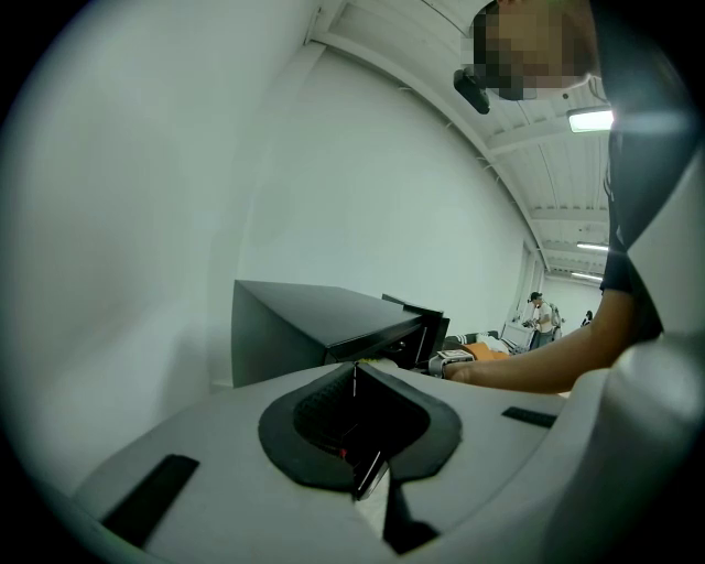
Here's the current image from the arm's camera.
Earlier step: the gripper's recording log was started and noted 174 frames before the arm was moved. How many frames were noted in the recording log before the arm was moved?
174 frames

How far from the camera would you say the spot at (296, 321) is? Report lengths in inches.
It's about 7.3 in away.

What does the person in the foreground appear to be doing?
Reaching toward a black box-like unit

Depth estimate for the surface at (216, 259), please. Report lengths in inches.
Approximately 25.2 in.

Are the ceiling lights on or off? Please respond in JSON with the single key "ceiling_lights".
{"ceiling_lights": "on"}

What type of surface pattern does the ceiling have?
Ridged panels with beams

